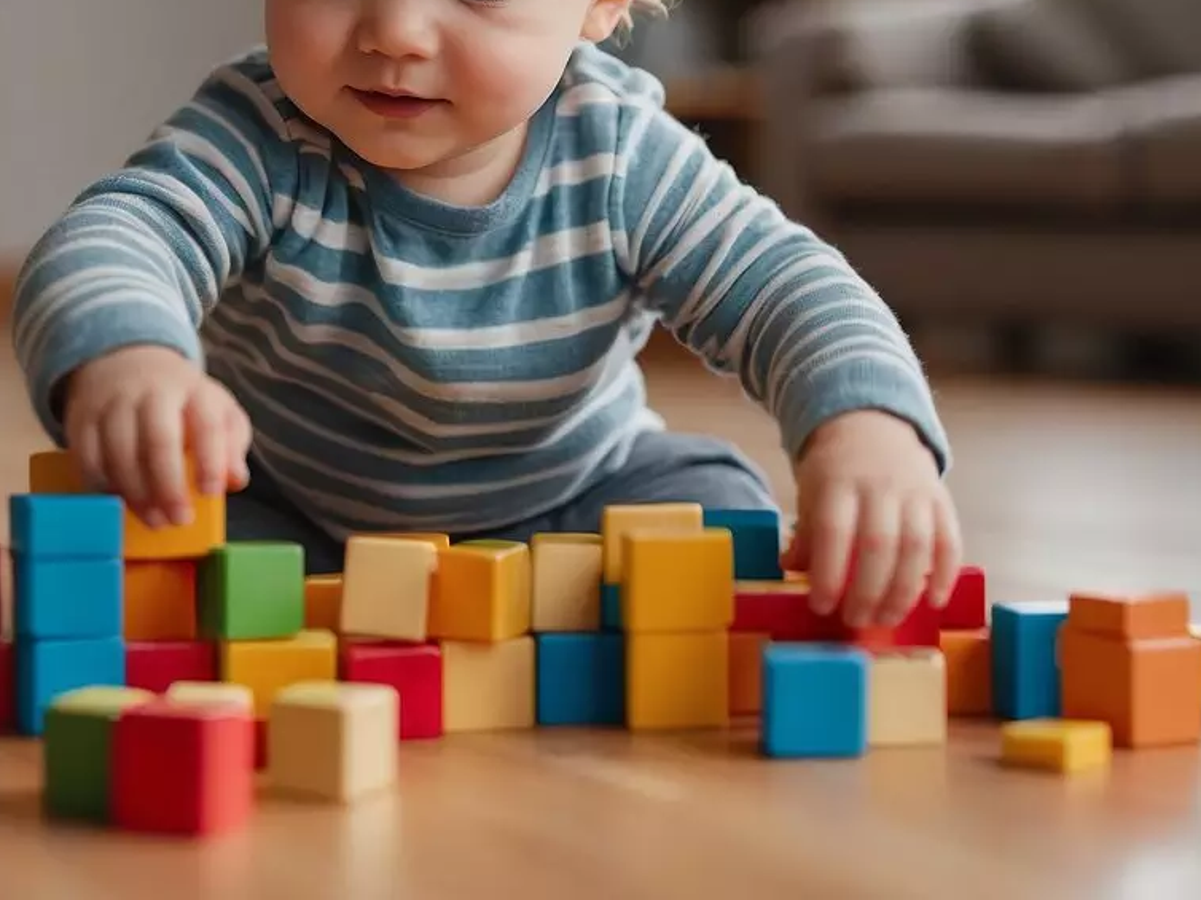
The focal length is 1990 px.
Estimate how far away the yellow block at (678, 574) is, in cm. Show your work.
Endpoints: (622, 581), (733, 581)
True size ~ 4.6 cm
Apparent size = 733 - 622 = 111 px
Distance from the camera = focal length * true size / apparent size = 1990 * 4.6 / 111 = 82.5 cm
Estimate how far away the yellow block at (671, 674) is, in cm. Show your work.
Endpoints: (625, 680), (729, 680)
True size ~ 4.3 cm
Apparent size = 729 - 625 = 104 px
Distance from the camera = focal length * true size / apparent size = 1990 * 4.3 / 104 = 82.3 cm
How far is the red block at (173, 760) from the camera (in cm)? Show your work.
Endpoints: (110, 767), (253, 767)
True size ~ 4.7 cm
Apparent size = 253 - 110 = 143 px
Distance from the camera = focal length * true size / apparent size = 1990 * 4.7 / 143 = 65.4 cm
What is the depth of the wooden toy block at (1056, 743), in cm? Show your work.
Endpoints: (1000, 743), (1112, 749)
True size ~ 4.3 cm
Apparent size = sqrt((1112 - 1000)**2 + (749 - 743)**2) = 112 px
Distance from the camera = focal length * true size / apparent size = 1990 * 4.3 / 112 = 76.4 cm
